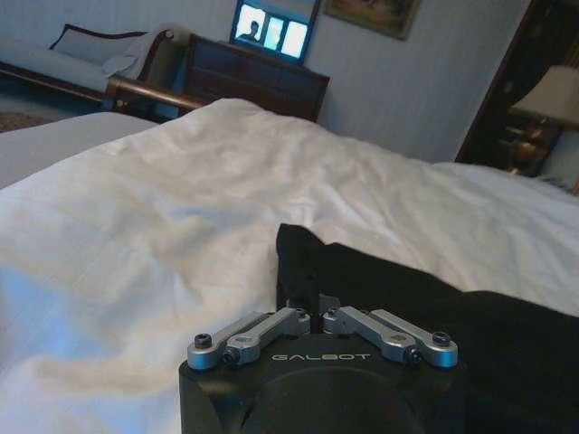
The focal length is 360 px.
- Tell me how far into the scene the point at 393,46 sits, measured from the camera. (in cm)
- about 331.8 cm
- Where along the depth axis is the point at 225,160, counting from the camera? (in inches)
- about 25.9 in
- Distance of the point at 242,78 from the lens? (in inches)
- about 115.6 in
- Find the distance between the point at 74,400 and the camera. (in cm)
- about 19.4 cm
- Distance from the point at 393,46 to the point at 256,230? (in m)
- about 3.468 m
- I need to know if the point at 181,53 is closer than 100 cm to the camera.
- no
